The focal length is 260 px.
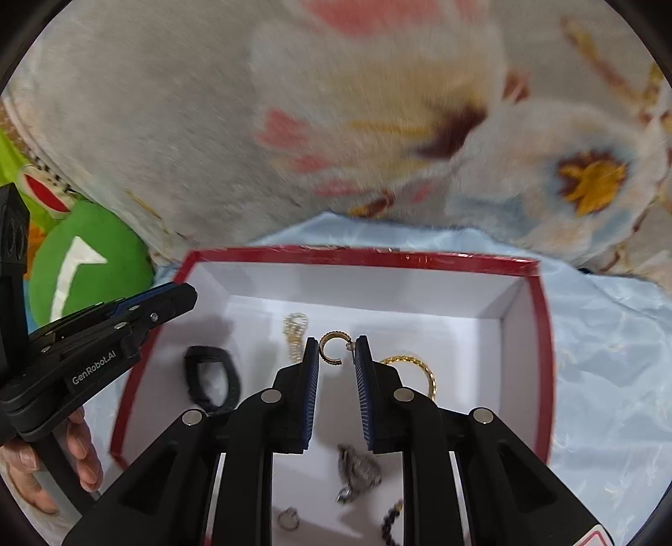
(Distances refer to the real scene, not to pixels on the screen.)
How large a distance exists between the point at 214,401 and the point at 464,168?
31.5cm

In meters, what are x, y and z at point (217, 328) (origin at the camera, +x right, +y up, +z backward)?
(-0.147, -0.056, -0.294)

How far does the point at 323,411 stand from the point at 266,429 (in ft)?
0.528

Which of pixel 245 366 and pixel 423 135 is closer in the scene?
pixel 423 135

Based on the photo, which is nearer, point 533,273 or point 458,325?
point 533,273

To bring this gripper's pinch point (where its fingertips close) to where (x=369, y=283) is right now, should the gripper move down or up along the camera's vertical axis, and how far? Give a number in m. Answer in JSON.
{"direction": "up", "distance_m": 0.036}

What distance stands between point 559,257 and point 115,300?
1.221 ft

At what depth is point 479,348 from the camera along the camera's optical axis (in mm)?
201

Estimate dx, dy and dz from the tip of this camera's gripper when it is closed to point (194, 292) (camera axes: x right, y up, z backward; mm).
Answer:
(-96, 30, -25)

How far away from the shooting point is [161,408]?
8.15 inches

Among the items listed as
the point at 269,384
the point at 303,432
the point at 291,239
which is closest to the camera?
the point at 303,432

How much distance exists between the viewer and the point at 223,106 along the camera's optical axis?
0.143 meters

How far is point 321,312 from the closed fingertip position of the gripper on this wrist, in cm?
13.8

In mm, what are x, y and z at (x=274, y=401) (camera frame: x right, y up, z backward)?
(-20, -37, -75)

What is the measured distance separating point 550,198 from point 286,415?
21.8cm

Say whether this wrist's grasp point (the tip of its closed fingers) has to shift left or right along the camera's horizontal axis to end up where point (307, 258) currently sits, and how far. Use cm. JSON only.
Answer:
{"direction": "left", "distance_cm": 2.5}

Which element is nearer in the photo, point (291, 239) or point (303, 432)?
point (303, 432)

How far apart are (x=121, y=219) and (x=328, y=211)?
0.405 metres

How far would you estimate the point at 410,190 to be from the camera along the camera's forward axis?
7.44 inches

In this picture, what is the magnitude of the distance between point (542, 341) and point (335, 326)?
18.4cm

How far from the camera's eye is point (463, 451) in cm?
6.1

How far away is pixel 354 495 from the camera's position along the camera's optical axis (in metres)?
0.158

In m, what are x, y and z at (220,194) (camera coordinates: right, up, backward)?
(-0.122, 0.092, -0.241)

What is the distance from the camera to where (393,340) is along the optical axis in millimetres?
229

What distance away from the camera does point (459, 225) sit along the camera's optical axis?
213 mm

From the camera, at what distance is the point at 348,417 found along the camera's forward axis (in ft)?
0.658

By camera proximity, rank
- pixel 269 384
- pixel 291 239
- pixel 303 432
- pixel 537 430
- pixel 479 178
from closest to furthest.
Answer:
pixel 303 432 → pixel 537 430 → pixel 479 178 → pixel 269 384 → pixel 291 239
